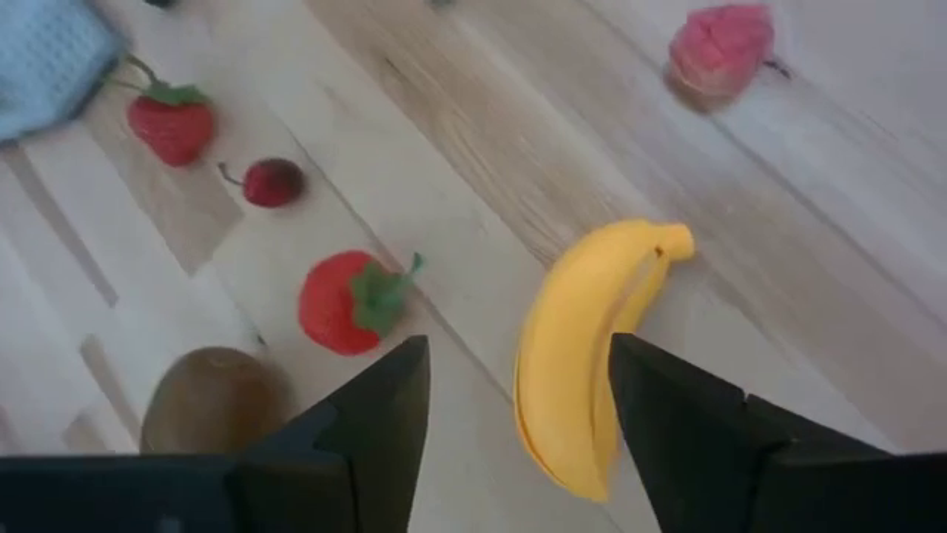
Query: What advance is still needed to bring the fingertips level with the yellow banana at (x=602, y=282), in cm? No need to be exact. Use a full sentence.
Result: Moving straight along its axis, the tool tip reaches the level of the yellow banana at (x=602, y=282) after 4 centimetres.
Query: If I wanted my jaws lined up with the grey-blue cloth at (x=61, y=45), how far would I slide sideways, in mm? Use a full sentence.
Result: The TCP must translate sideways to align with the grey-blue cloth at (x=61, y=45), by 224 millimetres to the left.
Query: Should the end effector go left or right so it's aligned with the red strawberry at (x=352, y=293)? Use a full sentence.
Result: To line up with the red strawberry at (x=352, y=293), the gripper must shift left.
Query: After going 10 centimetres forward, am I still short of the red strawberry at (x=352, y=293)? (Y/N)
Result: N.
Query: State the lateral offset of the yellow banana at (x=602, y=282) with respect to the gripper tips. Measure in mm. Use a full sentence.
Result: Taken left-right from the claw, the yellow banana at (x=602, y=282) is located 28 millimetres to the right.
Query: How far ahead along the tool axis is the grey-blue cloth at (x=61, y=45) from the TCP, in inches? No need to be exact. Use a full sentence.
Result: The gripper's remaining advance to be level with the grey-blue cloth at (x=61, y=45) is 7 inches.
